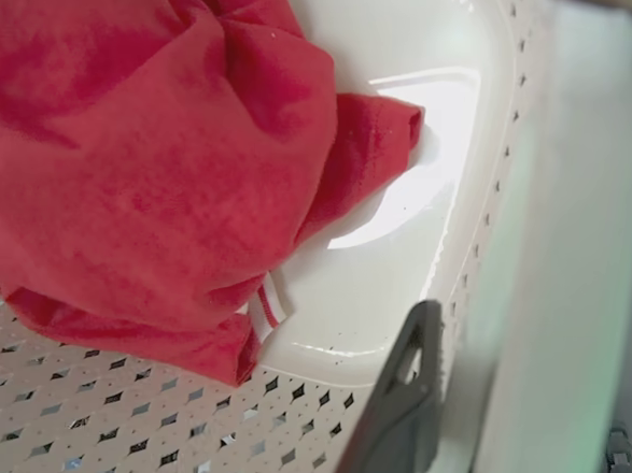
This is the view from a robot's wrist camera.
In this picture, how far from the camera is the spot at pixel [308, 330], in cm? 27.3cm
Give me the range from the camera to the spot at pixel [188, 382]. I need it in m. 0.270m
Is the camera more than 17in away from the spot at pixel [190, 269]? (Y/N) N
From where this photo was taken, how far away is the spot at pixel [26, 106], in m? 0.191m
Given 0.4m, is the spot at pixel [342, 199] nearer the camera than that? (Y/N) Y
